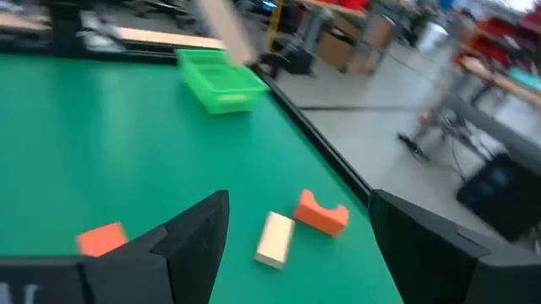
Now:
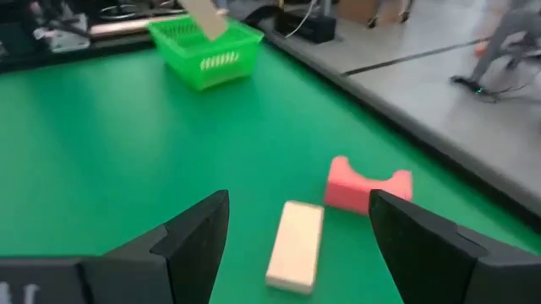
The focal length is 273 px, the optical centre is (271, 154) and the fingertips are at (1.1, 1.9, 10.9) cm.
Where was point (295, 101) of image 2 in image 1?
[280, 140]
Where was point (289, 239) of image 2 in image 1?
[272, 234]
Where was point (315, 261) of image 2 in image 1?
[287, 249]
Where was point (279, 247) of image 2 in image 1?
[265, 236]
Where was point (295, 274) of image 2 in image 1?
[274, 254]
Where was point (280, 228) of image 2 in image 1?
[265, 225]
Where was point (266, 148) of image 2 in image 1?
[256, 172]
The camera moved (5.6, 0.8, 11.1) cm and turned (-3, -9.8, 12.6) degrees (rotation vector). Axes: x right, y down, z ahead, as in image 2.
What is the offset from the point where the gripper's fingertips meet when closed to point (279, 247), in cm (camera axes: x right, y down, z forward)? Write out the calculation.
In image 1: (265, 236)
Lens distortion: small
Without the rotation = (265, 236) rotated by (3, 9.8, -12.6) degrees = (328, 216)
Shift in x = 328 - 279 = 49 px
Pixels from centre = 328 - 271 = 57 px
Depth = (focal length * move right - pixels from centre * move ahead) / shift = (273 * 5.6 - 57 * 11.1) / 49 = (1528.8 - 632.7) / 49 = 896.1 / 49 = 18.3 cm
Right of the camera = (x - centre x) * depth / focal length = (279 - 271) * 18.3 / 273 = 0.5 cm
Down from the camera = (y - centre y) * depth / focal length = (247 - 154) * 18.3 / 273 = 6.2 cm
From the fingertips = (right, down, depth) - fingertips = (0.5, 6.2, 18.3) - (1.1, 1.9, 10.9) = (-0.6, 4.3, 7.4) cm
Would the fingertips close on that exact spot? no
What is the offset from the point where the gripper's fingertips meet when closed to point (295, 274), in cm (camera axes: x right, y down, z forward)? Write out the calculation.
In image 1: (274, 254)
Lens distortion: small
Without the rotation = (274, 254) rotated by (3, 9.8, -12.6) degrees = (341, 232)
Shift in x = 341 - 295 = 46 px
Pixels from centre = 341 - 271 = 70 px
Depth = (focal length * move right - pixels from centre * move ahead) / shift = (273 * 5.6 - 70 * 11.1) / 46 = (1528.8 - 777) / 46 = 751.8 / 46 = 16.3 cm
Right of the camera = (x - centre x) * depth / focal length = (295 - 271) * 16.3 / 273 = 1.4 cm
Down from the camera = (y - centre y) * depth / focal length = (274 - 154) * 16.3 / 273 = 7.2 cm
From the fingertips = (right, down, depth) - fingertips = (1.4, 7.2, 16.3) - (1.1, 1.9, 10.9) = (0.3, 5.3, 5.4) cm
Would the fingertips close on that exact spot? no
